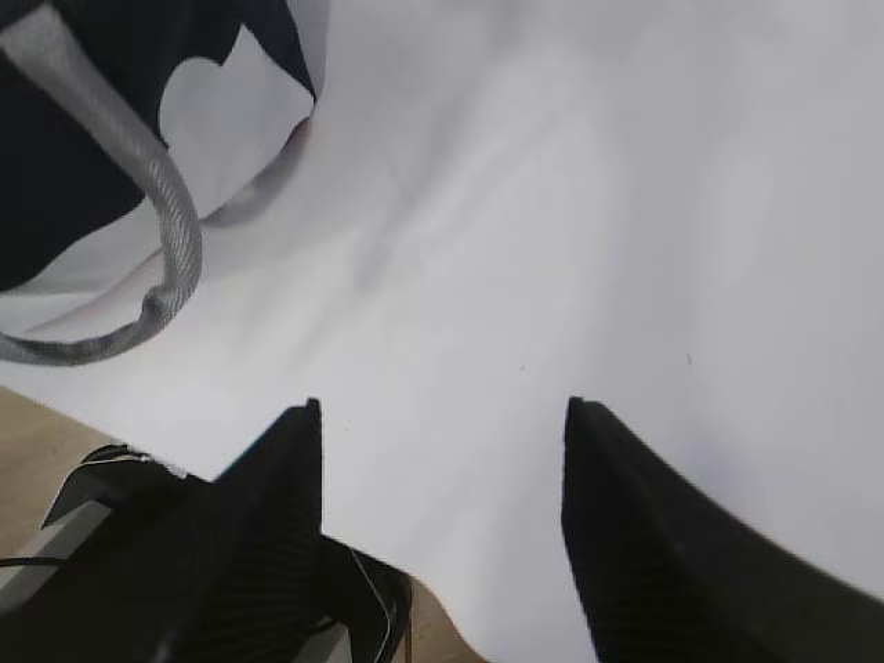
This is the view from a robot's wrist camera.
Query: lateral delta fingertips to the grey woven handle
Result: Left by 11.5 centimetres.
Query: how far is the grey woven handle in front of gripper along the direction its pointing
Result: 11.7 centimetres.
